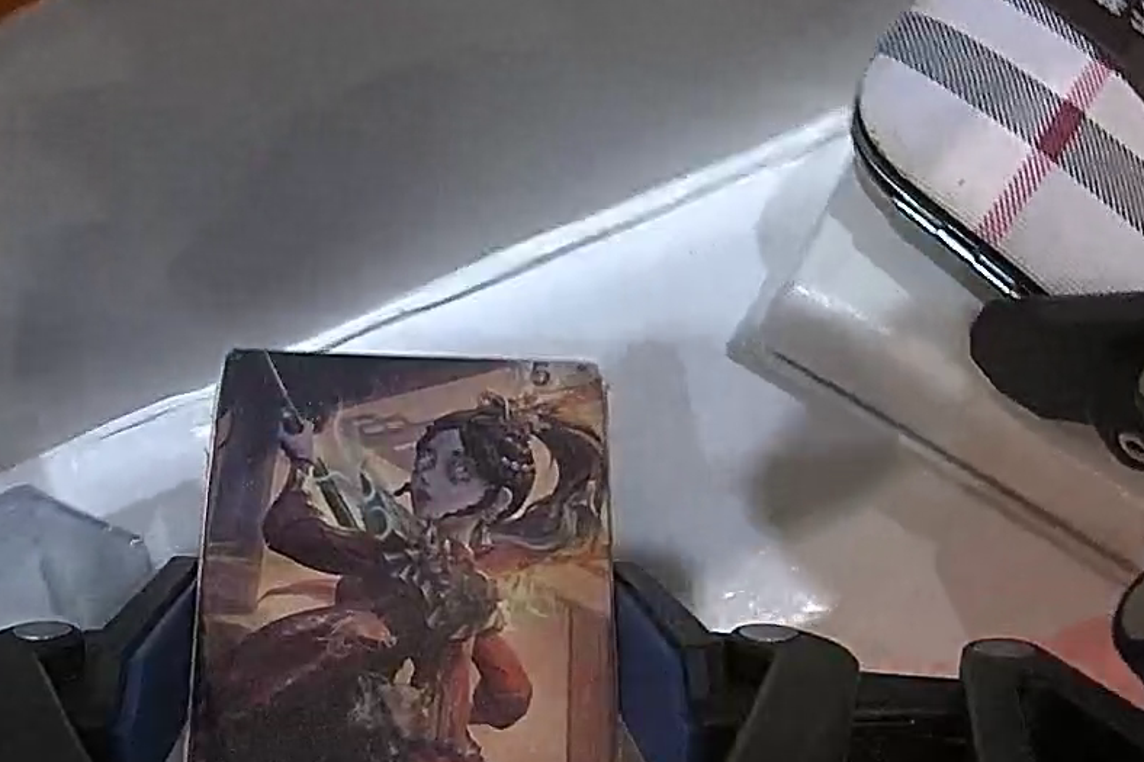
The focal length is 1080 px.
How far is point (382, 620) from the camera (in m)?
0.123
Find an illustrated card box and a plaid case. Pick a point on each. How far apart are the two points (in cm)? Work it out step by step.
Illustrated card box: pixel (407, 707), depth ~ 11.8 cm
Plaid case: pixel (1003, 124), depth ~ 12.5 cm
Offset in the image plane ~ 10.5 cm
Depth offset = 12.5 - 11.8 = 0.7 cm
Straight-line distance = sqrt(offset in the image plane**2 + depth offset**2) = sqrt(10.5**2 + 0.7**2) = 10.5 cm
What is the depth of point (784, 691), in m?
0.086
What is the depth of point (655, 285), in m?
0.181
